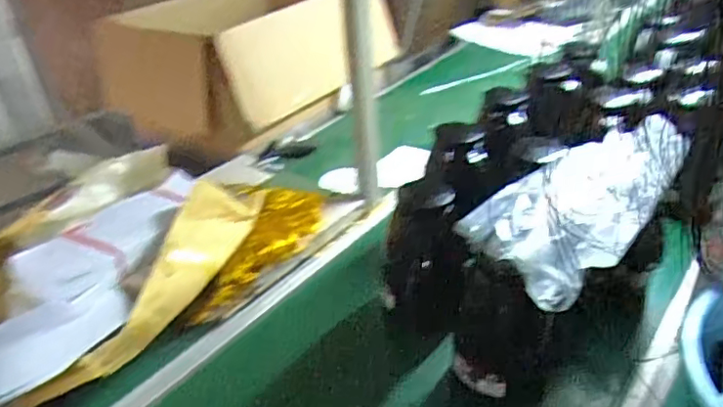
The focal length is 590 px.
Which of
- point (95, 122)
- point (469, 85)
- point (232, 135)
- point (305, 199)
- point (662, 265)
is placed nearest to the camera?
point (662, 265)

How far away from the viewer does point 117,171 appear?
115.8cm

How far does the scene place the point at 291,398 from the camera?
0.881 m

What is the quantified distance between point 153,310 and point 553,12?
2096 millimetres

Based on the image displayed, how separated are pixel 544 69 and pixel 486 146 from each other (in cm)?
39.4

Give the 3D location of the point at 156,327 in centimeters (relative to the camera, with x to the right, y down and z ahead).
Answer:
(-29.1, 17.6, 83.8)

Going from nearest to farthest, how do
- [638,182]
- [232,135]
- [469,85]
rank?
[638,182] → [232,135] → [469,85]

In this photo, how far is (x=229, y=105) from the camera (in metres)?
1.338

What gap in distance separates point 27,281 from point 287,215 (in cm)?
41.2

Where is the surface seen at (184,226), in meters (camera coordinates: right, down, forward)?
(-0.270, 0.035, 0.897)

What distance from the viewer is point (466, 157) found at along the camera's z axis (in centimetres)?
99.3

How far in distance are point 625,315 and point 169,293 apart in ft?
2.245

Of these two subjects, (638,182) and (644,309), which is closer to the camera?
(638,182)

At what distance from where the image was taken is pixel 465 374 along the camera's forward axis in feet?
2.552

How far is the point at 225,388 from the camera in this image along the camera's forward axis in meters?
0.881

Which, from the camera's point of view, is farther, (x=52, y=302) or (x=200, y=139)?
(x=200, y=139)

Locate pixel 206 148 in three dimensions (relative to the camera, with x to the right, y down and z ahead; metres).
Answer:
(-0.399, -0.142, 1.517)

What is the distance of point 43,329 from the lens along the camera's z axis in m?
0.779

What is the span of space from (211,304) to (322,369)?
199 millimetres

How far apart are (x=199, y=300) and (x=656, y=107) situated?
92.2cm

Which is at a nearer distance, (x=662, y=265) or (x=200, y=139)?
(x=662, y=265)

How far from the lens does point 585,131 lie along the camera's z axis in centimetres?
111.5

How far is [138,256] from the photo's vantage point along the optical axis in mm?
875
